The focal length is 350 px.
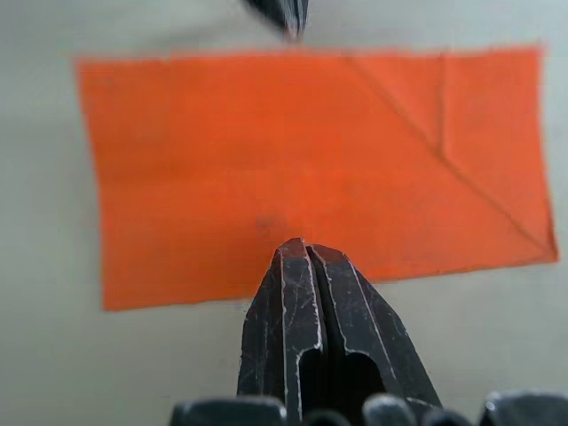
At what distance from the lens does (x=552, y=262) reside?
0.380ft

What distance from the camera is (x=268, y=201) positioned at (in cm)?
11.0

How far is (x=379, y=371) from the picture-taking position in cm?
5.5

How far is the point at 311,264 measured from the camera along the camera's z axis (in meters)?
0.08

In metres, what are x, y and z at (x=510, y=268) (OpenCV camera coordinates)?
(0.076, 0.019, 0.115)

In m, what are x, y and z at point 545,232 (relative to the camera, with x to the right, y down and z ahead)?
(0.091, 0.007, 0.119)

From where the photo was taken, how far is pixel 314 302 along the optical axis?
66 millimetres

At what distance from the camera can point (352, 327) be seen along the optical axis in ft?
0.20

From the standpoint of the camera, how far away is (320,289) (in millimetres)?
71

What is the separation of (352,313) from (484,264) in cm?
7.3

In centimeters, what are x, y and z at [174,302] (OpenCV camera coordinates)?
(-3.1, 2.6, 9.9)

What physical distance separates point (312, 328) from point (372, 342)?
0.01m

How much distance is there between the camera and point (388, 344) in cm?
6.0

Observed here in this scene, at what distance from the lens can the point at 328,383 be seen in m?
0.06
